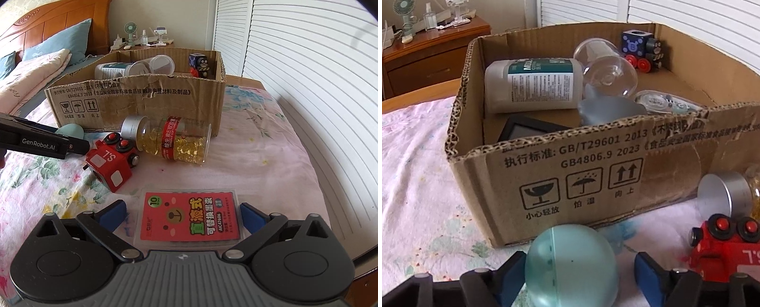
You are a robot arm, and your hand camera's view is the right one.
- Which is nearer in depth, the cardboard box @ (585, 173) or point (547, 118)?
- the cardboard box @ (585, 173)
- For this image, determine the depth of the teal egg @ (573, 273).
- 12.1 cm
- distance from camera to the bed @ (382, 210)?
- 19.0 cm
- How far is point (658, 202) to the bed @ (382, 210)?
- 22.1 cm
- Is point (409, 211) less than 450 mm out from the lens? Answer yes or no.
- yes
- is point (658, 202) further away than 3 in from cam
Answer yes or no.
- yes
